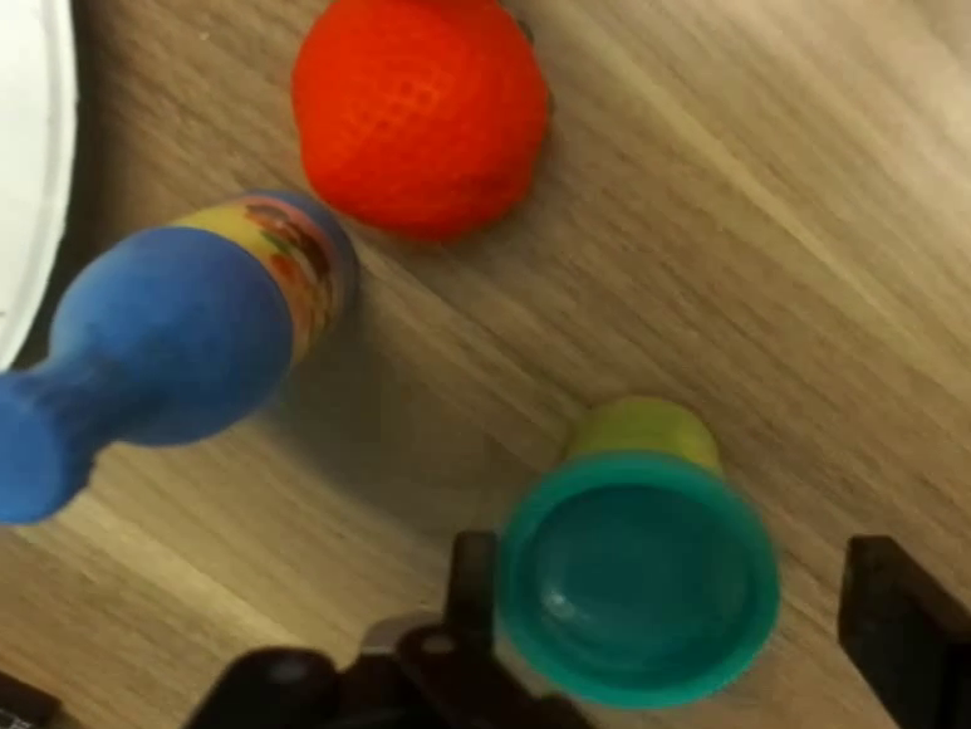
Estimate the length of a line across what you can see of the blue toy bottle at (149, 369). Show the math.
Actual size ≈ 2.9 cm
Endpoints: (83, 270), (195, 439)
Size in the image = √((195 - 83)² + (439 - 270)²) = 203 px
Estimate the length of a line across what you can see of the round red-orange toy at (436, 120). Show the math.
Actual size ≈ 4.3 cm
Endpoints: (297, 120), (548, 120)
Size in the image = 548 - 297 = 251 px
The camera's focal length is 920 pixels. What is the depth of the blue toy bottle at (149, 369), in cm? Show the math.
Depth = focal length · actual size / size in the image = 920 · 2.9 / 203 = 13.1 cm
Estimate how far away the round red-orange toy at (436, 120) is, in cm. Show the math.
Depth = focal length · actual size / size in the image = 920 · 4.3 / 251 = 15.8 cm
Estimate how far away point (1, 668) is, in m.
0.250
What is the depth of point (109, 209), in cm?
19.9
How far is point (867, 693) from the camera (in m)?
0.234
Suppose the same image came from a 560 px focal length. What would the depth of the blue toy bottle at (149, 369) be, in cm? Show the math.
Depth = focal length · actual size / size in the image = 560 · 2.9 / 203 = 8.0 cm
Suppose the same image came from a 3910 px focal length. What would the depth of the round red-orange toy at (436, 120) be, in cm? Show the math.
Depth = focal length · actual size / size in the image = 3910 · 4.3 / 251 = 67.0 cm
